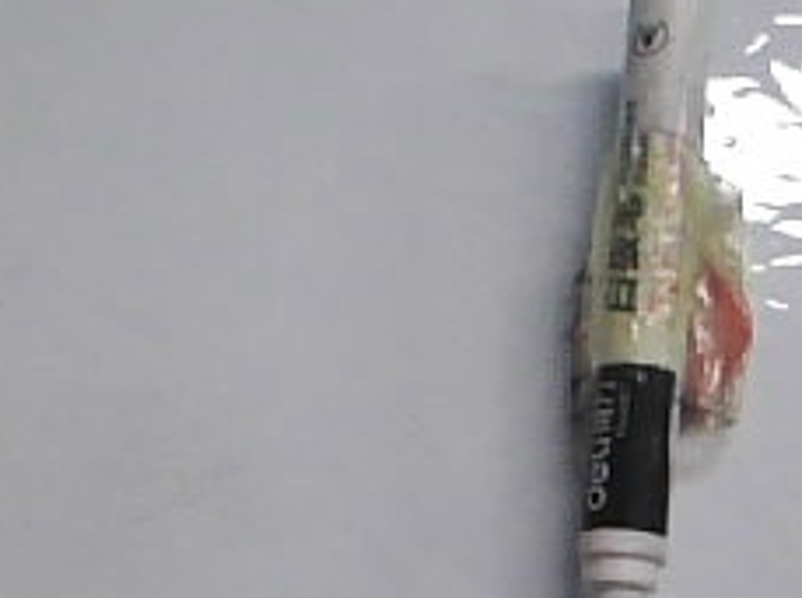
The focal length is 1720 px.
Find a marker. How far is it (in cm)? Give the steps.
Location: (646, 239)
Opposite edges: (585, 319), (686, 326)
Span in the image = sqrt((686 - 585)^2 + (326 - 319)^2) = 101 px
Physical span: about 1.7 cm
Depth = focal length * physical span / span in the image = 1720 * 1.7 / 101 = 29.0 cm
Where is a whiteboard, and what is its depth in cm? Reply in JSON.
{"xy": [15, 201], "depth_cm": 31.1}
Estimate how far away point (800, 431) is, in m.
0.302
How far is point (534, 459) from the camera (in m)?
0.299
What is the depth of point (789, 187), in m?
0.315
